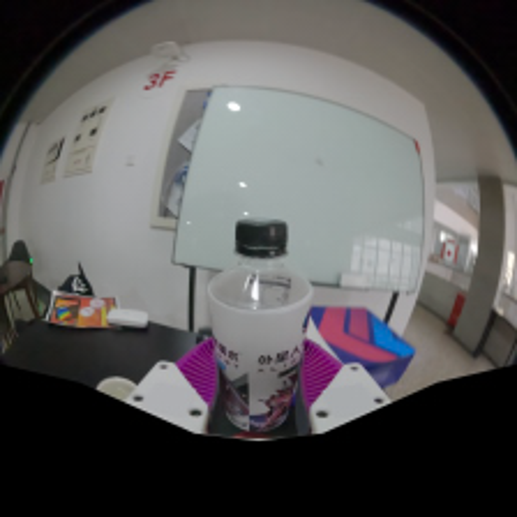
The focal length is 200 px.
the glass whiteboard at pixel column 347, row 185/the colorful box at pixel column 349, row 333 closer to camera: colorful box
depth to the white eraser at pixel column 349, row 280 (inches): 31.7
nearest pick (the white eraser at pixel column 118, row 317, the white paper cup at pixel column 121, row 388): white paper cup
